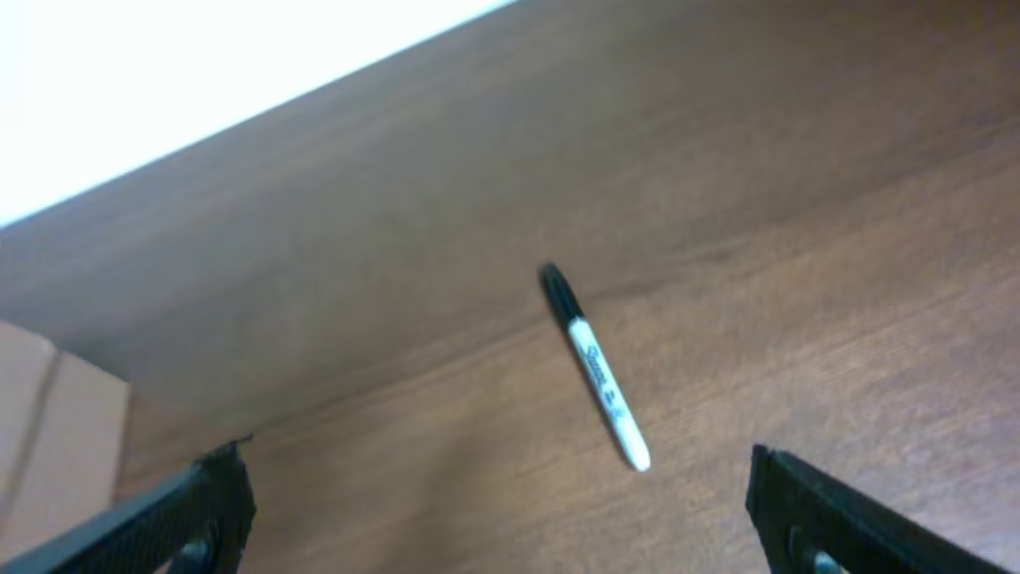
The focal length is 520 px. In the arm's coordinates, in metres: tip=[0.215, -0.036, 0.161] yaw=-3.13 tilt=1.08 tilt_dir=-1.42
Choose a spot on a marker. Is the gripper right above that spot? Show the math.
Marker: pixel (564, 305)
Where the gripper would land: below the picture
Offset right in the picture ≈ -0.006 m
Offset up in the picture ≈ 0.144 m
Picture right, in the arm's axes = (cos(yaw), sin(yaw)) = (cos(-3.13), sin(-3.13)) = (-1.000, -0.012)
Picture up, in the arm's axes = (-sin(yaw), cos(yaw)) = (0.012, -1.000)
Move = offset right * picture right + offset up * picture up = -0.006 * (-1.000, -0.012) + 0.144 * (0.012, -1.000) = (0.008, -0.144) m
New position = tip + move = (0.215, -0.036) + (0.008, -0.144) = (0.223, -0.180) m
Length of the move = sqrt(0.008^2 + (-0.144)^2) = 0.144 m
Lined up (within 0.02 m)? 0.144 >= 0.02, so no
